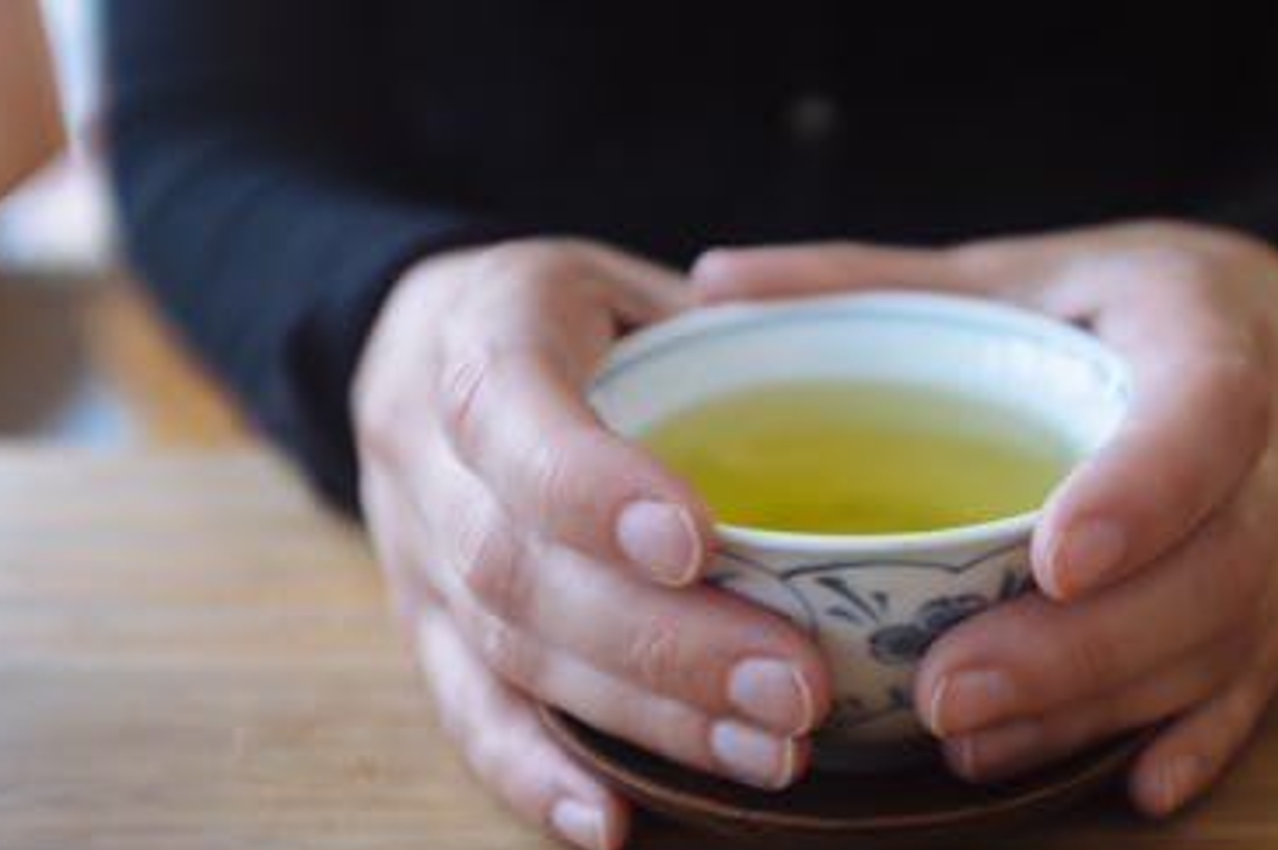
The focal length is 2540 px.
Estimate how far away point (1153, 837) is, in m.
0.45
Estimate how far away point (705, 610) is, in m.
0.42
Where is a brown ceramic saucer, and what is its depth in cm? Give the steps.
Position in the image: (845, 799)
Edges: (551, 729), (1118, 771)
Apparent size = √((1118 − 551)² + (771 − 729)²) = 569 px
Actual size ≈ 9.6 cm
Depth = focal length × actual size / apparent size = 2540 × 9.6 / 569 = 42.9 cm
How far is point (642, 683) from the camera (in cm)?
43.0
